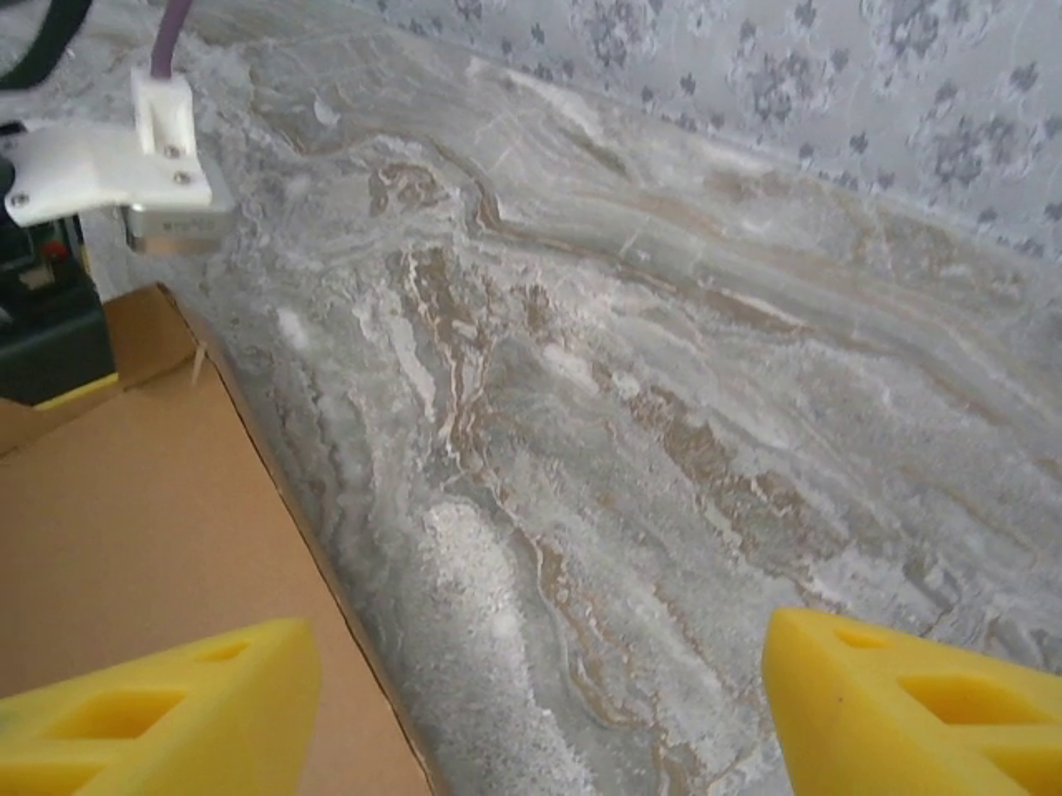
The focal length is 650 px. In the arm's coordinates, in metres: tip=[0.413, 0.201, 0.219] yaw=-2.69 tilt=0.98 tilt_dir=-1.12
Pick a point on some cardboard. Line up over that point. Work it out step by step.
Cardboard: pixel (156, 534)
Going straight down, the gripper lands at: (544, 733)
Gap right in the picture ≈ -0.179 m
Gap up in the picture ≈ 0.083 m
Picture right, in the arm's axes = (cos(yaw), sin(yaw)) = (cos(-2.69), sin(-2.69)) = (-0.900, -0.436)
Picture up, in the arm's axes = (-sin(yaw), cos(yaw)) = (0.436, -0.900)
Move = gap right * picture right + gap up * picture up = -0.179 * (-0.900, -0.436) + 0.083 * (0.436, -0.900) = (0.197, 0.003) m
New position = tip + move = (0.413, 0.201) + (0.197, 0.003) = (0.610, 0.204) m
Length of the move = sqrt(0.197^2 + 0.003^2) = 0.197 m
Lined up to begin with (within 0.02 m)? 0.197 >= 0.02, so no
